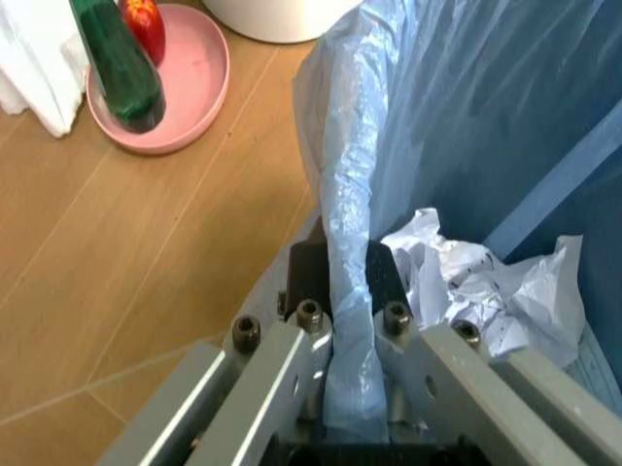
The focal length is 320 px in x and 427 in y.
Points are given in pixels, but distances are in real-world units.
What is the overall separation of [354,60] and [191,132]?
0.40 meters

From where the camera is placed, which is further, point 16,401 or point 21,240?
point 21,240

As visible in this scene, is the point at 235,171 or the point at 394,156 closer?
the point at 394,156

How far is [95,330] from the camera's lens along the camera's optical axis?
1.263ft

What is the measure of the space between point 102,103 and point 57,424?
1.069 feet

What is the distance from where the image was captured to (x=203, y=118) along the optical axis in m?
0.48

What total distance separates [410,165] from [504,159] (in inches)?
2.35

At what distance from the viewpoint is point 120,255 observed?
1.359 ft

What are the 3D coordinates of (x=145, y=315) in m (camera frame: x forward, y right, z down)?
(0.394, -0.204, 0.076)

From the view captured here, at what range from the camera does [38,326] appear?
1.258ft

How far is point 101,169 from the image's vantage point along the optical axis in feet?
1.48

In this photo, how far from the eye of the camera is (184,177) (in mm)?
454

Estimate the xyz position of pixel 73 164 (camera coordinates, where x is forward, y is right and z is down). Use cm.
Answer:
(45.1, -33.9, -7.6)

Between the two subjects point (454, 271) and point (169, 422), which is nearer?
point (169, 422)

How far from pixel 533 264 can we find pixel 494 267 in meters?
0.02

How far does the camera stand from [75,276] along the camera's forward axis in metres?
0.40

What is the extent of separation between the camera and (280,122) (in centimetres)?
49.1
